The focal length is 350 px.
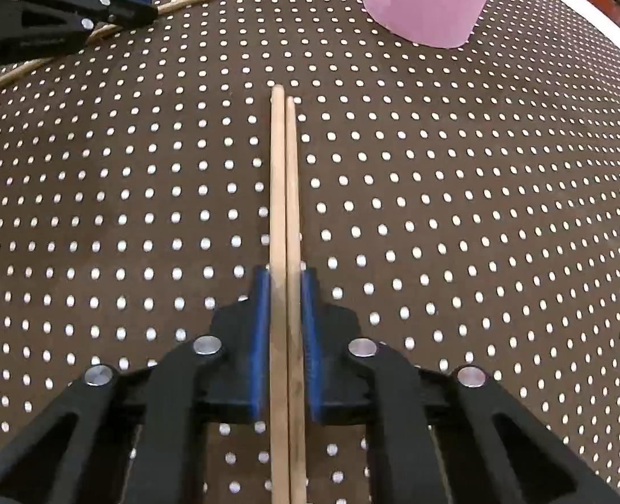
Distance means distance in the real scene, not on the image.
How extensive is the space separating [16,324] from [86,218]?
59mm

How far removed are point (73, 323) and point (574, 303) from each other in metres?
0.228

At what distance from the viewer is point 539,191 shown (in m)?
0.162

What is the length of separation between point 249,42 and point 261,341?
0.545 feet

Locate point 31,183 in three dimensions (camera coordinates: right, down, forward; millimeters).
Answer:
(-136, -28, 131)

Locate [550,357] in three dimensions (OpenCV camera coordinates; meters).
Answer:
(0.112, 0.054, 0.133)

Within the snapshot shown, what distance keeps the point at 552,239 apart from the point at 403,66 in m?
0.128

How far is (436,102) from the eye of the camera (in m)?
0.172

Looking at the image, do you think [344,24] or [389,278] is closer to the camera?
[389,278]

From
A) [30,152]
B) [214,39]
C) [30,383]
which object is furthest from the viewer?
[214,39]

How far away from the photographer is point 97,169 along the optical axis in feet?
0.454

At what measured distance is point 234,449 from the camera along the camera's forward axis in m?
0.111

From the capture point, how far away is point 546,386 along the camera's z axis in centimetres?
12.8

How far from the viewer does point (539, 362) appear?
13.2 cm

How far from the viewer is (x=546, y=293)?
5.64 inches

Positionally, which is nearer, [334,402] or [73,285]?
[334,402]

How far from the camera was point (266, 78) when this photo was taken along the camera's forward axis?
0.165 m

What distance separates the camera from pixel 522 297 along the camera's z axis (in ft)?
0.465

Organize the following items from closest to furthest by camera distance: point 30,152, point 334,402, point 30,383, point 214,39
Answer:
point 334,402
point 30,383
point 30,152
point 214,39

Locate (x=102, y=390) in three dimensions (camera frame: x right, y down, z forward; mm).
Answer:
(-44, 33, 64)

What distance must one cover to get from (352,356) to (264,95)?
13.3cm

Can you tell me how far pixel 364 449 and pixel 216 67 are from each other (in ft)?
0.625

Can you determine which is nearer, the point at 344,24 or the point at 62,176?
the point at 62,176
